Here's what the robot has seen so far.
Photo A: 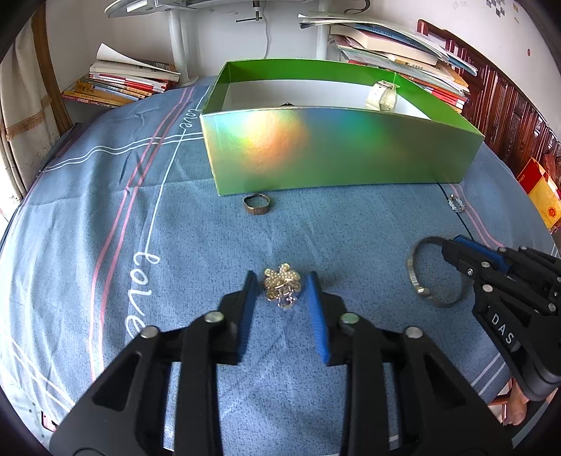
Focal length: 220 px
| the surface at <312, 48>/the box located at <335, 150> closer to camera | box located at <335, 150> |
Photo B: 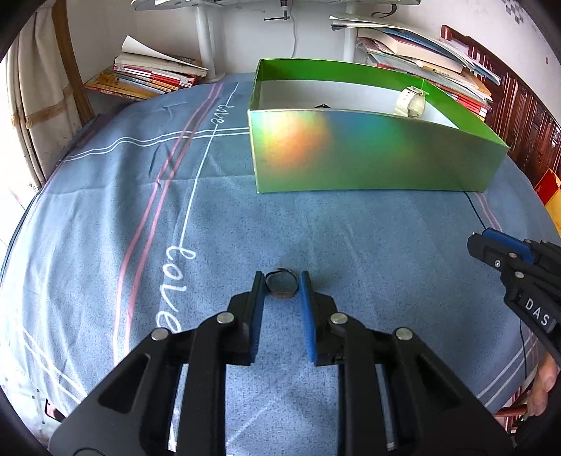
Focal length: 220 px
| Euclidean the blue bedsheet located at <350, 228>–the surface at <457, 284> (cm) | 10.1 |
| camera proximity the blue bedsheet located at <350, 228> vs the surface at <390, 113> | blue bedsheet located at <350, 228> |
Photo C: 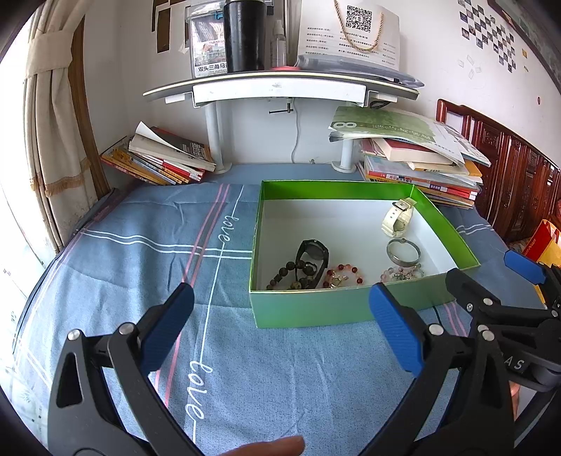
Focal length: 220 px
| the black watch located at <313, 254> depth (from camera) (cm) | 29.1 |
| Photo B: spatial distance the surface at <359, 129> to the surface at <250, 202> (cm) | 9.9 |
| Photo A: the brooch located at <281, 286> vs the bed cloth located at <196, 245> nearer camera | brooch |
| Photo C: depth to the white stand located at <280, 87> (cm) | 24.9 |
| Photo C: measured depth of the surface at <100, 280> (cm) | 24.6 |
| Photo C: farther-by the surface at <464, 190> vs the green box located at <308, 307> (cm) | 18.1 |
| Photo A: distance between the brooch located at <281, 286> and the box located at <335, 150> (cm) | 10.2 |
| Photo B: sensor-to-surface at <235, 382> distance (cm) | 9.3 |
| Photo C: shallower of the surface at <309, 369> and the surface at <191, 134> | surface at <309, 369> |
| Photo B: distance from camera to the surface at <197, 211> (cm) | 16.6 |
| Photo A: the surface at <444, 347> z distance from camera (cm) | 9.4 |
